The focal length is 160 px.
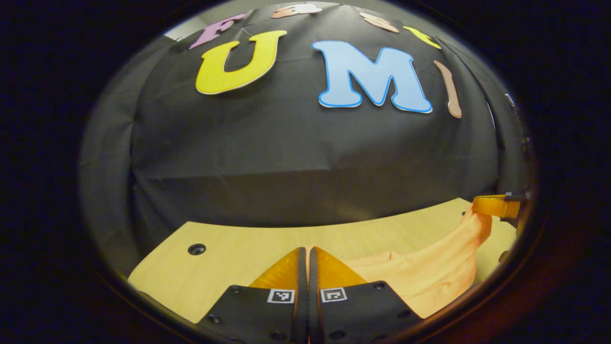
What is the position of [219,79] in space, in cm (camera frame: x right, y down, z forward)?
(-25.7, -32.8, 31.9)

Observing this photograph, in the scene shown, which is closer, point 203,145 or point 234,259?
point 234,259

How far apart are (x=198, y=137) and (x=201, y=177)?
139 millimetres

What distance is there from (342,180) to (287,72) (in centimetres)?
37.9

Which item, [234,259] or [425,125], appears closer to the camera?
[234,259]

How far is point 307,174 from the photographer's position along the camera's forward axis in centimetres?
39.1

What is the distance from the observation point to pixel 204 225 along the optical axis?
1.366 feet

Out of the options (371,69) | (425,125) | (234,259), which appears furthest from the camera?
(425,125)

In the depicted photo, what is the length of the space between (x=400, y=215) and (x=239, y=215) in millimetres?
529

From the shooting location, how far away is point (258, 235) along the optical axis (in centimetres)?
39.4

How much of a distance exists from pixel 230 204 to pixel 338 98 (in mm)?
461

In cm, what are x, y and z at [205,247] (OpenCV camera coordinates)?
(-27.1, 22.4, 30.9)

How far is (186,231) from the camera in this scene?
36.5cm

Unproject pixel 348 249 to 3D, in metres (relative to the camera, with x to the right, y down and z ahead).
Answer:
(0.107, 0.205, 0.323)

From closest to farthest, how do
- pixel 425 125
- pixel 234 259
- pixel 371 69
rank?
pixel 234 259 → pixel 371 69 → pixel 425 125

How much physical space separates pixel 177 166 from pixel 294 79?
482mm

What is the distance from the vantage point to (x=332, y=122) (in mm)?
364

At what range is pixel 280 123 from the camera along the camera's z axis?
0.367 metres

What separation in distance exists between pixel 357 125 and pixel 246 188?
358 millimetres

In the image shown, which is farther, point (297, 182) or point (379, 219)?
point (379, 219)

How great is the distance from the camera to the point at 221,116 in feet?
1.179

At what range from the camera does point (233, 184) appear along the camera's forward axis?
40.0cm

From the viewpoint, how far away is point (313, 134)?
37.2 cm
